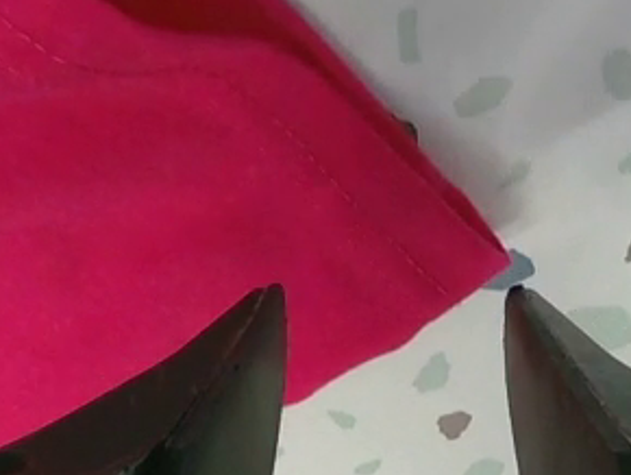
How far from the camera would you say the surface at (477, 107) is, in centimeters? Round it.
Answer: About 16 centimeters.
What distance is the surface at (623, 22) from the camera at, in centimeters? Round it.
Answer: About 15 centimeters.
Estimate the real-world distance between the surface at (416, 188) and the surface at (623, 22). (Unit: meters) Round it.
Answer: About 0.05 meters.
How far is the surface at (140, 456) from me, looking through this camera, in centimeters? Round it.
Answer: About 8 centimeters.
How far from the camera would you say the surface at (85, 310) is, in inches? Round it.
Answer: About 8 inches.
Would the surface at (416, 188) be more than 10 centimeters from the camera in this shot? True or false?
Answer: True.
